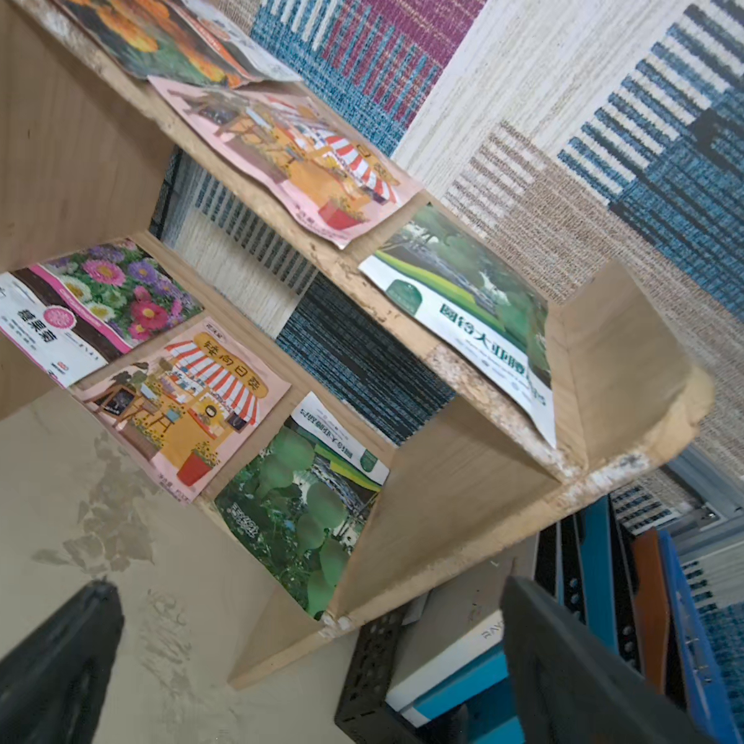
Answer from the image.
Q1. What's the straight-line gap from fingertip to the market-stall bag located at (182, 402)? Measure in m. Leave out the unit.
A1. 0.288

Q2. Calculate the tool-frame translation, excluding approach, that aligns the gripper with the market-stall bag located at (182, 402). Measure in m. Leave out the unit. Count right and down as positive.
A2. -0.113, 0.097

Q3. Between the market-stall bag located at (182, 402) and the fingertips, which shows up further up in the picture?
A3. the market-stall bag located at (182, 402)

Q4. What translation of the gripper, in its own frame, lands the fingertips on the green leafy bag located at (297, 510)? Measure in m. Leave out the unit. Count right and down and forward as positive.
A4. -0.014, 0.172, 0.206

